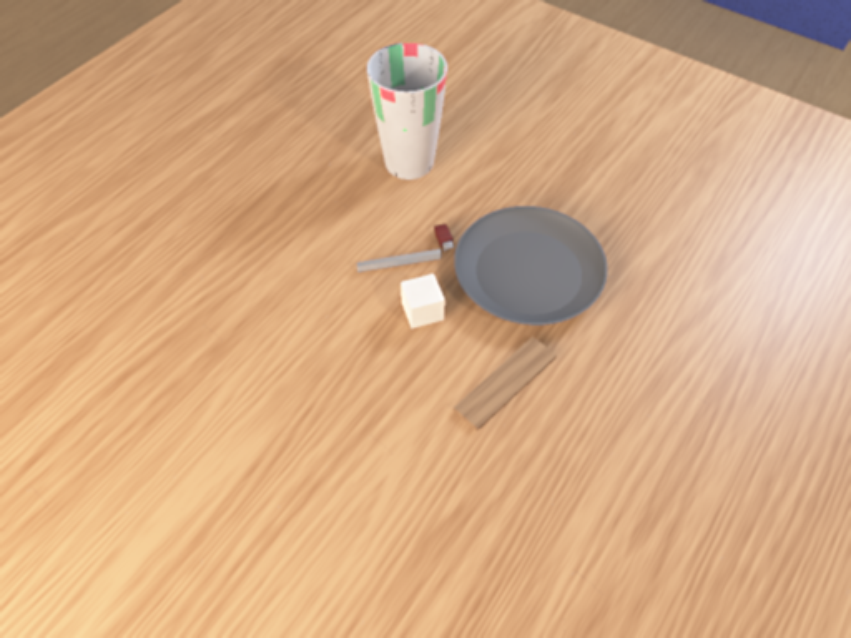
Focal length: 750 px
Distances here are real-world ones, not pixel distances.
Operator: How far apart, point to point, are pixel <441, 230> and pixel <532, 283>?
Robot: 0.096 m
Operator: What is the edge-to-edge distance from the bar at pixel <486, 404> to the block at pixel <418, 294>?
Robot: 0.065 m
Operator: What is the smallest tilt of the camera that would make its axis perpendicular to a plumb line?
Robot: 55°
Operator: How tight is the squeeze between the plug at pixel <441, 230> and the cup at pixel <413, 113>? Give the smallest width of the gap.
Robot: 0.068 m
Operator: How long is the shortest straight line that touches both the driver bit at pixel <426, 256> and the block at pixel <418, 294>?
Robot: 0.034 m
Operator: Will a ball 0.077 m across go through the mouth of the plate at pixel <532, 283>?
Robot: yes
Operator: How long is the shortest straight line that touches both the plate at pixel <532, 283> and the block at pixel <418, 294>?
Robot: 0.021 m
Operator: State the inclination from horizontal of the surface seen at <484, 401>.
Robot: 0°
